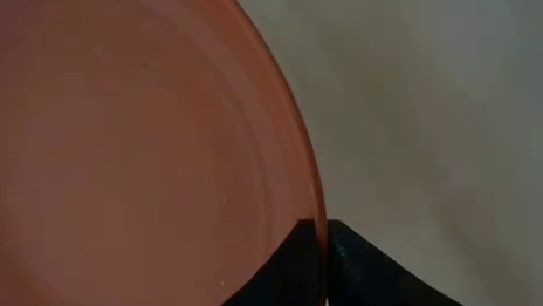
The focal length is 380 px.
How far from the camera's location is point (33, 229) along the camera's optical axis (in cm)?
16.3

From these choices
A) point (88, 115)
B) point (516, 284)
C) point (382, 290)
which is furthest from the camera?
point (516, 284)

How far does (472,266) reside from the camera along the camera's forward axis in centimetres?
17.9

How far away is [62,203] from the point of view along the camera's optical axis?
157 mm

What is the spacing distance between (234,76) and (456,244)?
0.456 feet

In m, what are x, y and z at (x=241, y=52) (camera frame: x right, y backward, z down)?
(-0.009, -0.114, -0.030)

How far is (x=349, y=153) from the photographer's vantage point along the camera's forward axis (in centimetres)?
20.3

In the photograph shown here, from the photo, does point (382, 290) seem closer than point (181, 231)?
Yes

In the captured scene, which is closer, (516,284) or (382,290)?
(382,290)

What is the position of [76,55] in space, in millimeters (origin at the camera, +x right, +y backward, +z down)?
(-70, -141, -35)

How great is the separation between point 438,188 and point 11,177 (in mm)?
192

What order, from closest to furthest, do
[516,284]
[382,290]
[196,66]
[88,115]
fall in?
[382,290] < [196,66] < [88,115] < [516,284]

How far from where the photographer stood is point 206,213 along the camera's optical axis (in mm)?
136

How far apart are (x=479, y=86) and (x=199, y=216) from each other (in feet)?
0.439

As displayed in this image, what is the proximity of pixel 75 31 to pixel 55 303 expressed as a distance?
113 millimetres

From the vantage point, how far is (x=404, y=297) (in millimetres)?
61

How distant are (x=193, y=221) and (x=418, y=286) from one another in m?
0.092

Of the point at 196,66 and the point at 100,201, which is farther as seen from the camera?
the point at 100,201

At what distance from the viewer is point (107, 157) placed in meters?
0.147

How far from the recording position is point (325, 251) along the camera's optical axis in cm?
9.2

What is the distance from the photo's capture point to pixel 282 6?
0.213 metres

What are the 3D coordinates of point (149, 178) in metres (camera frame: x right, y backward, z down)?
(-0.045, -0.142, 0.010)

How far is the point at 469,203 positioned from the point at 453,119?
0.041 m
